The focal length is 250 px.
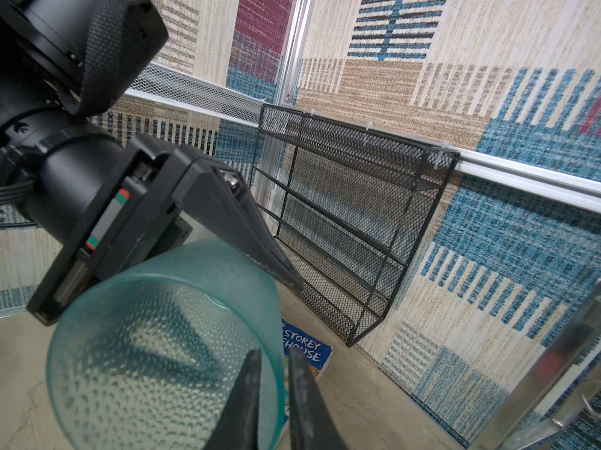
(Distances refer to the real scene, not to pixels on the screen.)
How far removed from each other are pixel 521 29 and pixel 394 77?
0.165 metres

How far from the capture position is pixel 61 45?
0.111 meters

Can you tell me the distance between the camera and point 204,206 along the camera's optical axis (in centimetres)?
10.6

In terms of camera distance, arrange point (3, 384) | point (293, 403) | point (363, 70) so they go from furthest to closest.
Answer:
point (363, 70)
point (3, 384)
point (293, 403)

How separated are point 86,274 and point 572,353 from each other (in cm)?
29.7

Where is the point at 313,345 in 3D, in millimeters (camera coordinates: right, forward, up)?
(20, 457, -200)

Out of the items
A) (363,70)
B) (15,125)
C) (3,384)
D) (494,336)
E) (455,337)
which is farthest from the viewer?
(363,70)

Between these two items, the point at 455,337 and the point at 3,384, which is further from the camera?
the point at 455,337

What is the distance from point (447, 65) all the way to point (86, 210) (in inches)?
19.81

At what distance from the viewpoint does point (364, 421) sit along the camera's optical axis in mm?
403

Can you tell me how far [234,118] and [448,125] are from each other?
388mm

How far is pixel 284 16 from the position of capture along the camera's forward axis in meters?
0.565

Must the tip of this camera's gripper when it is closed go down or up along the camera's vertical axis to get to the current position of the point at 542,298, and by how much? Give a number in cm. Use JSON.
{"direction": "down", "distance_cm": 4.4}

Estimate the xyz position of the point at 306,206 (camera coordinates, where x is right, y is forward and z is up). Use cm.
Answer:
(1.1, 63.5, 4.2)

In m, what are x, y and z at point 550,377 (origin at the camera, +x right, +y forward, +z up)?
(0.175, 0.198, -0.100)

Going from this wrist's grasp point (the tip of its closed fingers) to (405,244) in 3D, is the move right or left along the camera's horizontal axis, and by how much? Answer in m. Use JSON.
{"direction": "right", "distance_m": 0.194}

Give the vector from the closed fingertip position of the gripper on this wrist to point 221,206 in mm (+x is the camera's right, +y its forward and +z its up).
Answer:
(-24, 14, 57)

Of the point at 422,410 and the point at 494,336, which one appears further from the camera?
the point at 422,410

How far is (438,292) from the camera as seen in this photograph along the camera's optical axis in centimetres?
46.5

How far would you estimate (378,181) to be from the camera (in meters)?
0.515

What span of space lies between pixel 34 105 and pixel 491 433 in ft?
1.218

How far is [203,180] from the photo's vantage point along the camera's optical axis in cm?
10.3

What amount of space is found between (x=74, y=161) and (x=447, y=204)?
48.0cm

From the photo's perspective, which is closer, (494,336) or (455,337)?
(494,336)

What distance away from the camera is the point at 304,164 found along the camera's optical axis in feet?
2.075

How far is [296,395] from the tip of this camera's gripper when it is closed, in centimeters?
2.5

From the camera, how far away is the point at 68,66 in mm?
114
